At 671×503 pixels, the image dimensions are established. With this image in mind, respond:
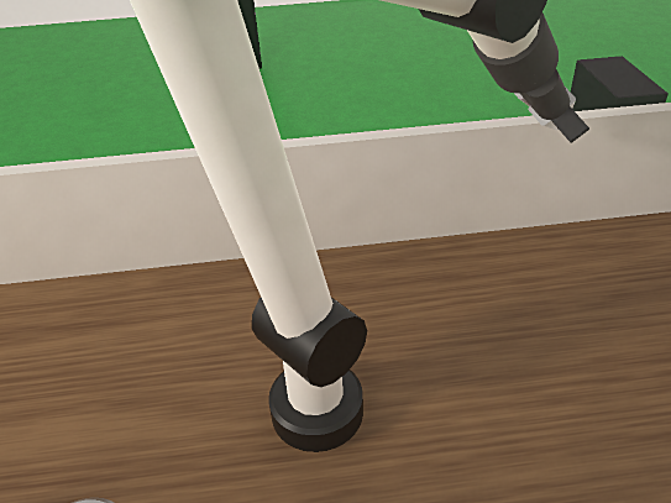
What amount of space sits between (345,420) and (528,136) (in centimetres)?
41.7

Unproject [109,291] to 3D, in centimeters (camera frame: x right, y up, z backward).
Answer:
(-28.6, -5.0, -79.4)

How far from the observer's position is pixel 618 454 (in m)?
0.582

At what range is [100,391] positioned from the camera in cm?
66.9

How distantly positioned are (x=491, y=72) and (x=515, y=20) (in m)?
0.103

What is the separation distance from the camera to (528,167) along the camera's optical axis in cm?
79.5

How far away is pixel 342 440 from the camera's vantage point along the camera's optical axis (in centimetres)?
59.6

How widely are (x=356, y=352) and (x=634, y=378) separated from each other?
310mm

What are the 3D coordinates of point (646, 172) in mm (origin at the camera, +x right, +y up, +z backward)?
(410, 104, -822)

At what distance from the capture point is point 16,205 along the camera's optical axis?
74.4 centimetres

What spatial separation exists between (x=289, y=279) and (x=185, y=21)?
0.677 ft

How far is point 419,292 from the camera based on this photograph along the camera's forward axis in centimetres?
76.6

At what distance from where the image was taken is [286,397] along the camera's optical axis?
60.8 centimetres

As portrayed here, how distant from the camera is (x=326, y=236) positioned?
2.712ft

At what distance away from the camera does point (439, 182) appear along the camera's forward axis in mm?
794

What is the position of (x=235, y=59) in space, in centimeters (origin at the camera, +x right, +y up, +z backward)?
(-5.5, 10.5, -34.5)

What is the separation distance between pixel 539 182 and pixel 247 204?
20.42 inches
